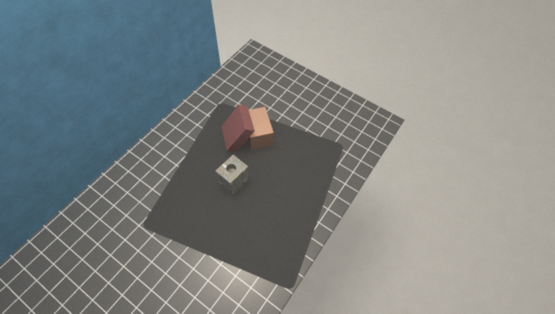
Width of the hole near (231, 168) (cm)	2.8
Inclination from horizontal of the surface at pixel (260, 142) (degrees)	90
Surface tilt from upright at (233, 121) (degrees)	34
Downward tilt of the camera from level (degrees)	60
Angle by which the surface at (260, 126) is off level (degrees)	0
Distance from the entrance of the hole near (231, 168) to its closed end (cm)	2.6
